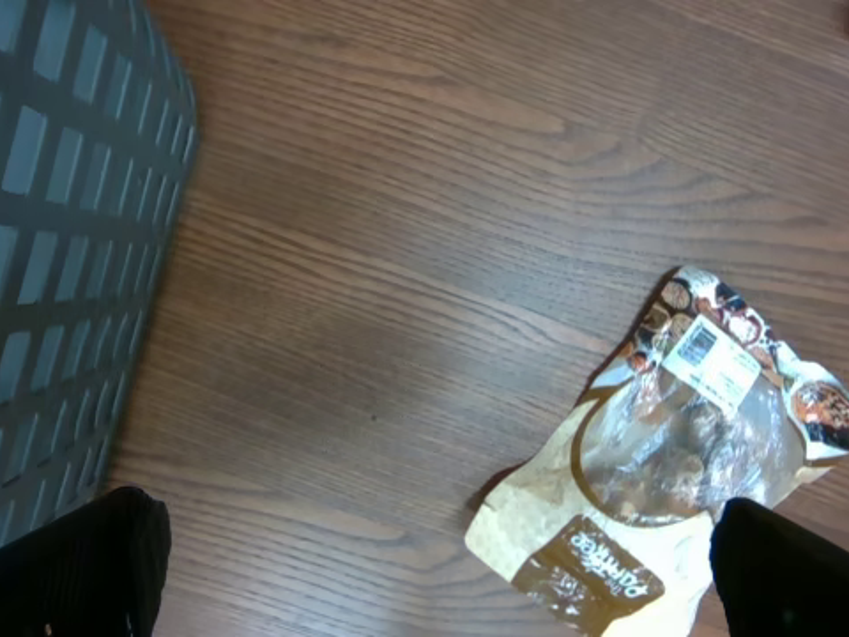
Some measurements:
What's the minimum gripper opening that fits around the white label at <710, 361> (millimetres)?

about 50mm

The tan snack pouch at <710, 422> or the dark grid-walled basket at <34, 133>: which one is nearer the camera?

the dark grid-walled basket

